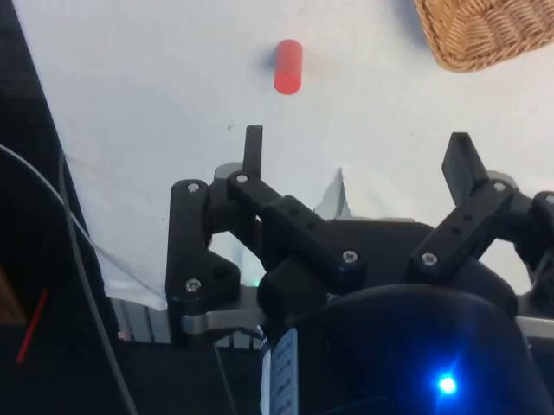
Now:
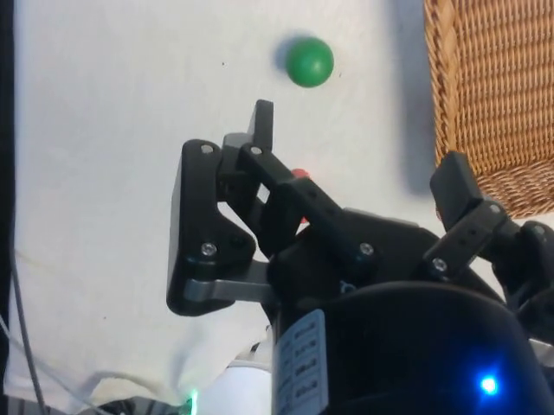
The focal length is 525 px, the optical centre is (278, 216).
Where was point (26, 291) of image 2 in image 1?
[88, 202]
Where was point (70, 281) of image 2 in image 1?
[119, 188]
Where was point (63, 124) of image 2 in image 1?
[55, 37]
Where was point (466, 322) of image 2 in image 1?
on the gripper
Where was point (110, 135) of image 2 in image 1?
[95, 40]
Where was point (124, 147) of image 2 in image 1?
[111, 50]
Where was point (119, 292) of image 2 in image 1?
[162, 194]
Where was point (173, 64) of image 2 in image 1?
out of view
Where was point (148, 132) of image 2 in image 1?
[126, 31]
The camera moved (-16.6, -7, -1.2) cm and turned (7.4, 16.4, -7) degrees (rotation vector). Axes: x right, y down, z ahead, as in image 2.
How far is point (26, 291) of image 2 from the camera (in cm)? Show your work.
Same point in image 1: (88, 202)
Lens distortion: small
With the camera's turn undone = (88, 202) rotated by (-7.4, -16.4, 7) degrees = (-109, 236)
Shift in x = -109 − 26 = -135 px
Pixels from centre = -109 − 278 = -387 px
Depth = (focal length × move right − pixels from centre × move ahead) / shift = (525 × (-16.6) − (-387) × (-1.2)) / (-135) = (-8715 − 464.4) / (-135) = -9179.4 / (-135) = 68.0 cm
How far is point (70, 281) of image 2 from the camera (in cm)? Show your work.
Same point in image 1: (119, 188)
Lens distortion: small
With the camera's turn undone = (119, 188) rotated by (-7.4, -16.4, 7) degrees = (-64, 225)
Shift in x = -64 − 70 = -134 px
Pixels from centre = -64 − 278 = -342 px
Depth = (focal length × move right − pixels from centre × move ahead) / shift = (525 × (-16.6) − (-342) × (-1.2)) / (-134) = (-8715 − 410.4) / (-134) = -9125.4 / (-134) = 68.1 cm
